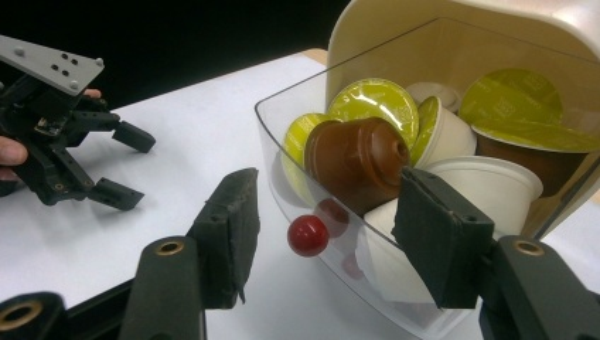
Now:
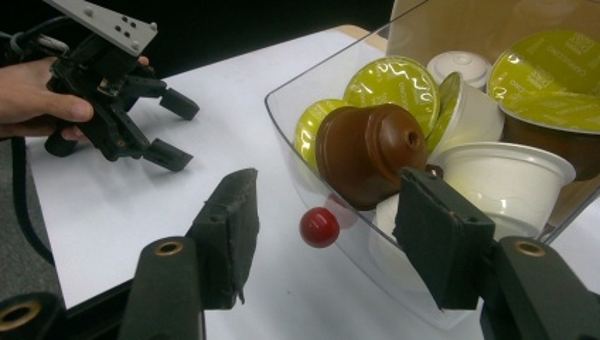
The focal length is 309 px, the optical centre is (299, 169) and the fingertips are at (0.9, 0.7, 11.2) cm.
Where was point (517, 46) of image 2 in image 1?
[483, 79]
